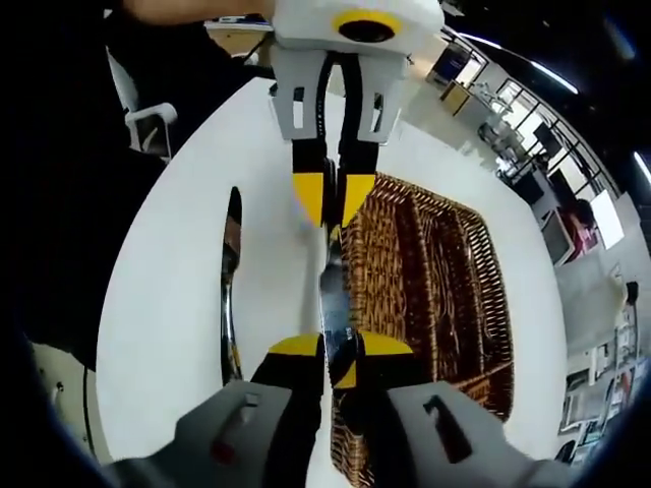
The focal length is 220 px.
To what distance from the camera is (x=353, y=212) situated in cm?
16.5

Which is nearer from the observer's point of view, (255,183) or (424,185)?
(255,183)

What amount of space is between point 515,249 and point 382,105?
0.56 metres

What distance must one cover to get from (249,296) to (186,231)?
0.336 feet

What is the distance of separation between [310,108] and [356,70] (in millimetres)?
38

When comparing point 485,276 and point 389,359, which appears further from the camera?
point 485,276

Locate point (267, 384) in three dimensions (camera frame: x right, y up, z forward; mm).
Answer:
(-25, -53, 62)

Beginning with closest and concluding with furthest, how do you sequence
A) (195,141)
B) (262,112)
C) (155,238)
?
1. (155,238)
2. (195,141)
3. (262,112)

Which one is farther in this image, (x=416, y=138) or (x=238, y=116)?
(x=416, y=138)

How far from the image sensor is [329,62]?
10.0cm

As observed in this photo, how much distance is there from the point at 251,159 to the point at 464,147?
364.6 cm

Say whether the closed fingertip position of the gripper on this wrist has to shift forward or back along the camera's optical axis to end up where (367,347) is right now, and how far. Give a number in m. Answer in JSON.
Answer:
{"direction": "back", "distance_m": 0.036}

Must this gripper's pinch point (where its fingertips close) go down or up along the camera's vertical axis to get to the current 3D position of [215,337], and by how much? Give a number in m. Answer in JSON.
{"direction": "down", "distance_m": 0.036}

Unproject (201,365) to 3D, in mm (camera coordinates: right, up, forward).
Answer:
(-122, -115, 140)

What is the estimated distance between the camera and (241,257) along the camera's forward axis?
8.10 inches

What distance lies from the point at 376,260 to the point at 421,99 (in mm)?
4556

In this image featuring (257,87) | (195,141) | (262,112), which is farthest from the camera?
(257,87)

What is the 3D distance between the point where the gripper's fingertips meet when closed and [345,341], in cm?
2.0

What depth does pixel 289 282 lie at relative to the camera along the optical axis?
0.698 ft

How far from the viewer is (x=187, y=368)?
0.13 metres

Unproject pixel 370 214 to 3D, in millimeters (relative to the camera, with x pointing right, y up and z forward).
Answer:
(45, 32, 287)

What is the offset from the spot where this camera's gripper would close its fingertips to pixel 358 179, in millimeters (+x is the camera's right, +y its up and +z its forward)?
(4, 97, 21)

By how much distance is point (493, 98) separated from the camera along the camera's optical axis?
3.24 meters

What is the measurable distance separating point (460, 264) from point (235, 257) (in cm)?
28.1

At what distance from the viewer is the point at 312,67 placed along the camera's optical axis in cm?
9.7

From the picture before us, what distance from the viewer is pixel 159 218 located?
18.5 cm

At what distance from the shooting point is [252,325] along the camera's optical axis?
0.18m
